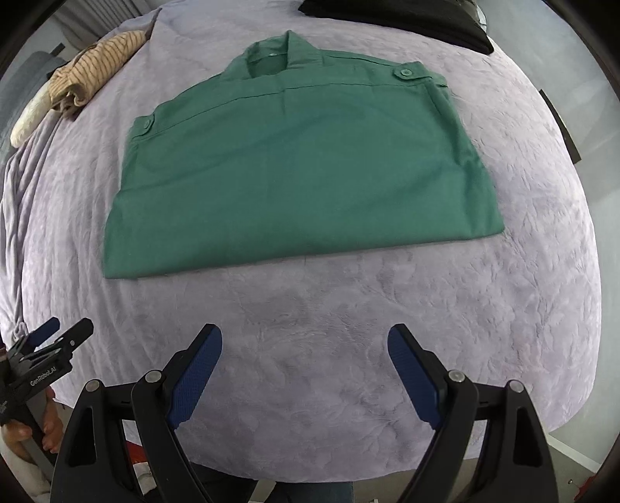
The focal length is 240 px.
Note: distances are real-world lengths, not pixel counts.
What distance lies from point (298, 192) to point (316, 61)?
0.22 m

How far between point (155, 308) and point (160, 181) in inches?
6.11

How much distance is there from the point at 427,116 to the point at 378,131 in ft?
0.25

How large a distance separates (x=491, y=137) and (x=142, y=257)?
466 mm

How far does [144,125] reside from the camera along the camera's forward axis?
0.26m

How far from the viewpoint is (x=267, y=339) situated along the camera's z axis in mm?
215

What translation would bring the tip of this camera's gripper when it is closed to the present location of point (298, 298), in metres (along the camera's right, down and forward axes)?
(-0.006, -0.004, 0.088)

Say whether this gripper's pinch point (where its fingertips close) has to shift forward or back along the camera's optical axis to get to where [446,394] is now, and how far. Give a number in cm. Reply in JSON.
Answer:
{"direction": "back", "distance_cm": 6.5}

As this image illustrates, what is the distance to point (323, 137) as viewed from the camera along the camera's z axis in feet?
0.78

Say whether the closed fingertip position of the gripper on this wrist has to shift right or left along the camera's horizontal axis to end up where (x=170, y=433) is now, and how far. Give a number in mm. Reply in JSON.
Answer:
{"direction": "left", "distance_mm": 40}

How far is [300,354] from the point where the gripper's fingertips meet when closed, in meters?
0.09

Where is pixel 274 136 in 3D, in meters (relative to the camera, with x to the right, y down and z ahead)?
(-0.035, -0.144, 0.243)

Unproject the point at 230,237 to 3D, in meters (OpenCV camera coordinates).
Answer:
(-0.072, -0.026, 0.226)

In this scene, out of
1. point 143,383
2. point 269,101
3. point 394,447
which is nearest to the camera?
point 143,383

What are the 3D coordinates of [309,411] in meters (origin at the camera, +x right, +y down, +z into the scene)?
(0.004, 0.148, 0.206)

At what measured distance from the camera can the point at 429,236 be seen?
0.688 ft

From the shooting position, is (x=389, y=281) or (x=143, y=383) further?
(x=389, y=281)

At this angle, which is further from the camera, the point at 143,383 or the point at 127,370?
the point at 127,370

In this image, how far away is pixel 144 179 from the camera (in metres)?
0.25

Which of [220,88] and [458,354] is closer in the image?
[458,354]

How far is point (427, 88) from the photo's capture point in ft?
0.71

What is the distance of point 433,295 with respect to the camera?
205 millimetres

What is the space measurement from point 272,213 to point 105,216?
1.039ft

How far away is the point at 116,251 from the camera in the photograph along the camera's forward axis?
0.812ft

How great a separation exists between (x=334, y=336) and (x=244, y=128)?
25.2 centimetres

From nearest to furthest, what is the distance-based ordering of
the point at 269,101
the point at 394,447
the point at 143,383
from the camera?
the point at 143,383 < the point at 394,447 < the point at 269,101

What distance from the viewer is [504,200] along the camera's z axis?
202mm
